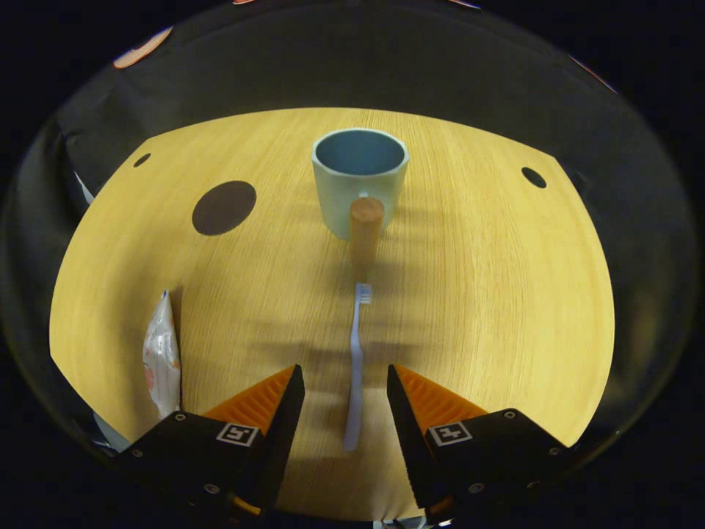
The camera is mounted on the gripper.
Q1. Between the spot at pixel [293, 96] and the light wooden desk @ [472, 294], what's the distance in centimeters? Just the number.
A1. 47

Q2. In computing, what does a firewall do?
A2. It monitors network traffic and blocks or allows it according to set rules.

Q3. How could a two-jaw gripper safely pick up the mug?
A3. Close the jaws gently around its wooden handle and keep the mug upright while lifting.

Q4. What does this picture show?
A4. A wide-angle view past two black and orange gripper jaws shows a light wooden surface holding a pale mug with a wooden handle, a toothbrush and a whitish package, with dark material around it.

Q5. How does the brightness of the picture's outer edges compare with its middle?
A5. The outer edges are very dark, while the middle is well lit.

